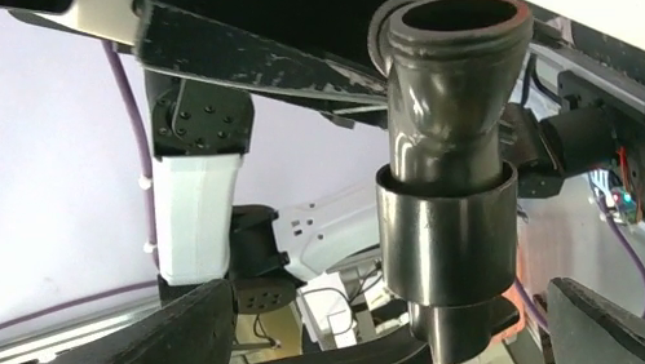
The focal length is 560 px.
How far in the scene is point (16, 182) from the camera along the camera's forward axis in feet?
2.66

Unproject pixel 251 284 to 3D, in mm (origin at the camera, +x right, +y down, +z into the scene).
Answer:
(-63, 94, 514)

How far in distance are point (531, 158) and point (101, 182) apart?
0.60m

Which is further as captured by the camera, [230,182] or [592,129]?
[592,129]

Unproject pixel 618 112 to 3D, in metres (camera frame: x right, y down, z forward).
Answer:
(0.267, -0.063, 0.478)

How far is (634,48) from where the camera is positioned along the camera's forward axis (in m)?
0.46

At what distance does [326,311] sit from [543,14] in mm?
524

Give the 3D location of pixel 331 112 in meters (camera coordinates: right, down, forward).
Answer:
(0.005, -0.028, 0.231)

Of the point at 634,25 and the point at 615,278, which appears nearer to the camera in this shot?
the point at 634,25

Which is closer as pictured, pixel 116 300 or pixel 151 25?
pixel 151 25

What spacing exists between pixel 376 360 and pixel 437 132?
0.05m

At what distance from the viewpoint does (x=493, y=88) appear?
102 millimetres

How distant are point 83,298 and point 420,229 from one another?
2.968 ft

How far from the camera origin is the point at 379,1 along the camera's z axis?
20.2 centimetres

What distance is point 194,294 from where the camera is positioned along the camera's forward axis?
0.420 ft

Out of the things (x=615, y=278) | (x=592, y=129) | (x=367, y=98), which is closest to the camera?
(x=367, y=98)

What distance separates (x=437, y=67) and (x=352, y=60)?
0.09 metres

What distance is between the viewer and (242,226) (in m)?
0.53

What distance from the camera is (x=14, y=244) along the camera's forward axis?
0.85m

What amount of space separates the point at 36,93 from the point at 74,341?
39.3cm

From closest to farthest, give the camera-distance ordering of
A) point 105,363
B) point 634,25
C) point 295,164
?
point 105,363
point 634,25
point 295,164

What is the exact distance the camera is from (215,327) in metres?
0.13

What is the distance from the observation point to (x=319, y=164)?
2.730 ft
